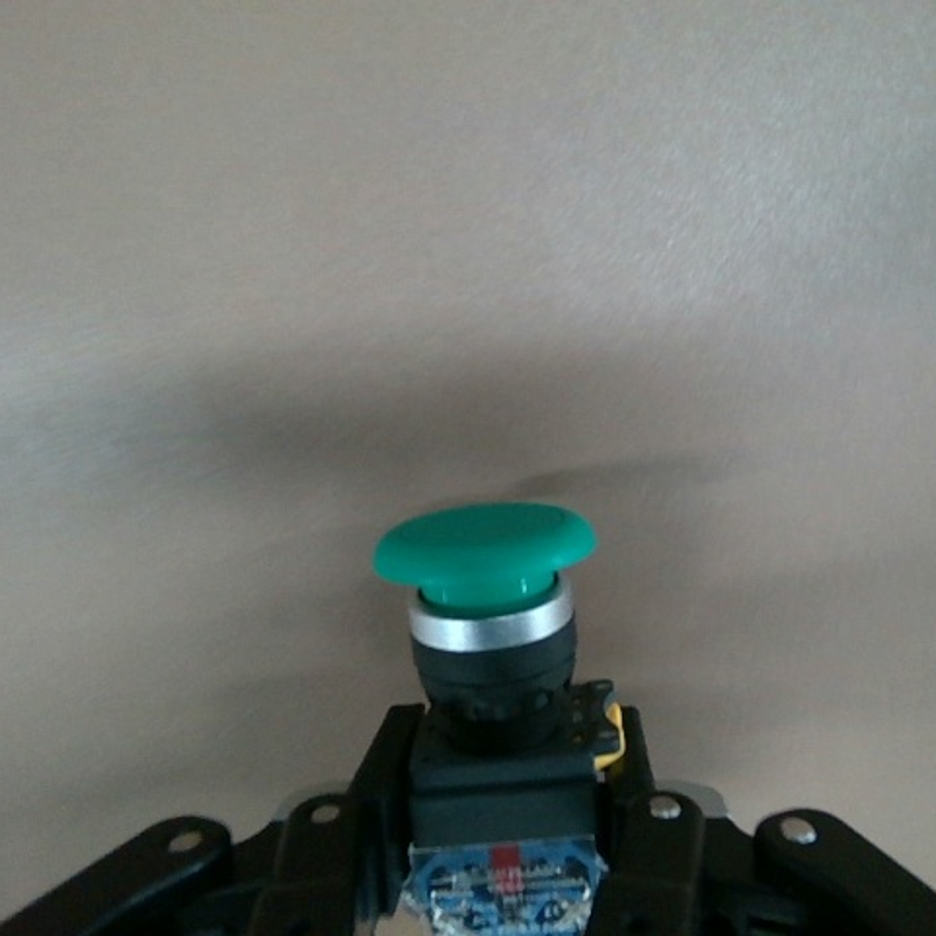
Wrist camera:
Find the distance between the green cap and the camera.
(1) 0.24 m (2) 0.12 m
(2) 0.12 m
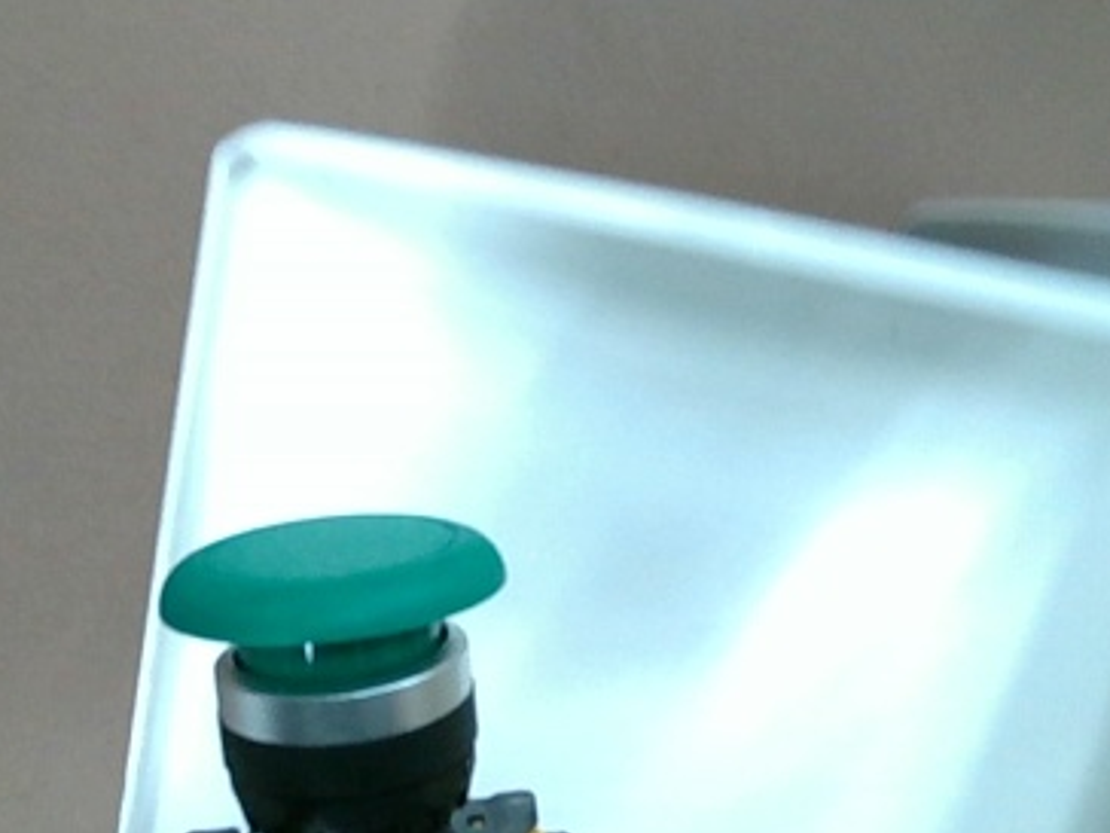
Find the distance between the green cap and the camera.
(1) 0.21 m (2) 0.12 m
(2) 0.12 m
